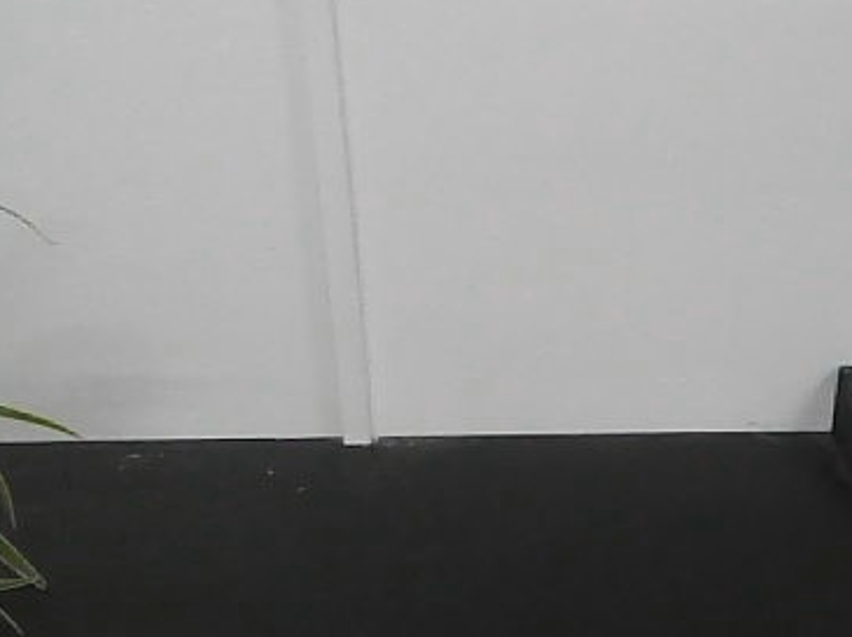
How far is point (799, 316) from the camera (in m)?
1.005
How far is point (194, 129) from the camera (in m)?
0.937
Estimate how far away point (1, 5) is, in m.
0.893
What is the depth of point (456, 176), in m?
0.953
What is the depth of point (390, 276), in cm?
98.9
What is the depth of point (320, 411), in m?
1.039
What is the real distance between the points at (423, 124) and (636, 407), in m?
0.314
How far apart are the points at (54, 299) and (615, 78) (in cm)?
52.3
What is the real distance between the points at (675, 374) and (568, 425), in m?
0.110
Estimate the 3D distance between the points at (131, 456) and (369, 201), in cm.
32.9
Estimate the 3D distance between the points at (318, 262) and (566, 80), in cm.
26.0
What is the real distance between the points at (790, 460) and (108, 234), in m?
0.621
